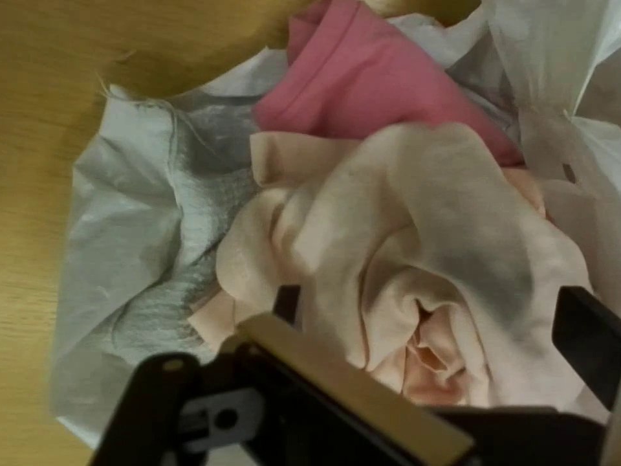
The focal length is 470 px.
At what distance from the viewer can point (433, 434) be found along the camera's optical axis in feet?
0.244

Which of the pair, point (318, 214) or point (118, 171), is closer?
point (318, 214)

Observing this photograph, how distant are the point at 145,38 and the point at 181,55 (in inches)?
0.70

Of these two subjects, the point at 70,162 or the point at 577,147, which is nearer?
the point at 577,147

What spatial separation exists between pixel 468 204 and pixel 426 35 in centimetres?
9.7

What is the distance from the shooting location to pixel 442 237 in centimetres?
17.3

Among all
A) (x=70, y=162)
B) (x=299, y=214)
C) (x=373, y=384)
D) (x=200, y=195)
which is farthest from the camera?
(x=70, y=162)

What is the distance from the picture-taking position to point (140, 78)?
0.246 meters

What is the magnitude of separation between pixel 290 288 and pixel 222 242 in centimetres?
7.2

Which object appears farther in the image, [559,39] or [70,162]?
[70,162]

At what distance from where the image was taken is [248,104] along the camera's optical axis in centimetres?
24.7

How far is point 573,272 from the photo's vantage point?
0.163 metres

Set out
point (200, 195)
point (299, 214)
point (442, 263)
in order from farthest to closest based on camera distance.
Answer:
1. point (200, 195)
2. point (299, 214)
3. point (442, 263)

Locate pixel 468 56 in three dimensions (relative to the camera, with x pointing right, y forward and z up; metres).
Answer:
(0.081, 0.239, 0.090)

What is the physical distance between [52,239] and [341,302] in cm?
18.4

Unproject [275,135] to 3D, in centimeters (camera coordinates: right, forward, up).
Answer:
(-1.6, 22.2, 4.5)

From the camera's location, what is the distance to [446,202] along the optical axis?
175 millimetres

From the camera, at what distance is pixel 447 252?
17.2cm

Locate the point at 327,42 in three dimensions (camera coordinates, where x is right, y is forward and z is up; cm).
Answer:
(0.8, 21.3, 8.5)

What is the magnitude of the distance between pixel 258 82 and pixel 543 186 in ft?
0.477

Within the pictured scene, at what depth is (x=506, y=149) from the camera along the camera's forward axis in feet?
0.748

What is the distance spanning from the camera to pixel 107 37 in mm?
236

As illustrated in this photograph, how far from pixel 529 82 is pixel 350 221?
0.325ft
